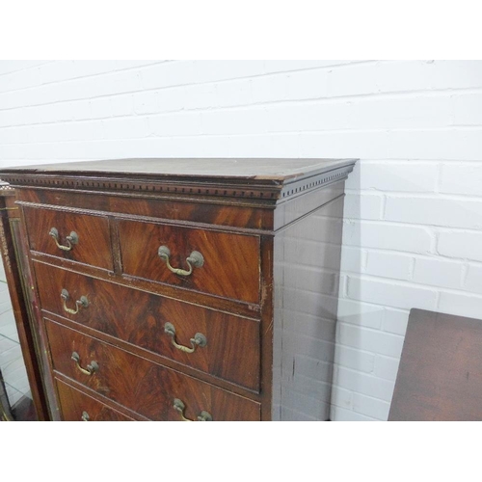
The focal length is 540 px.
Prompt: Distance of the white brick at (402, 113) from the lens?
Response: 46.3 inches.

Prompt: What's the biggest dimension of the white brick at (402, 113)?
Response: 8.5 inches.

